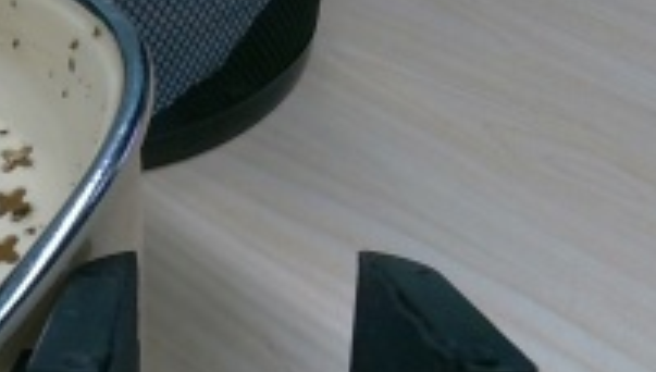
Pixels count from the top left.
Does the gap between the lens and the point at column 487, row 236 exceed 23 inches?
no

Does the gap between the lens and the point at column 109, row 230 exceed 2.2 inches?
yes

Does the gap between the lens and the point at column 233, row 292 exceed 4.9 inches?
yes

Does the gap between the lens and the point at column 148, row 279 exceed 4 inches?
yes

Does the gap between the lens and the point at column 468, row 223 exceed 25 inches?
no

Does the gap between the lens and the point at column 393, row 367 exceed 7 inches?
no

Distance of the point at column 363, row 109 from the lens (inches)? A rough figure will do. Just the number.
12

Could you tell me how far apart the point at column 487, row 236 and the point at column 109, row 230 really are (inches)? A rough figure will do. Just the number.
7

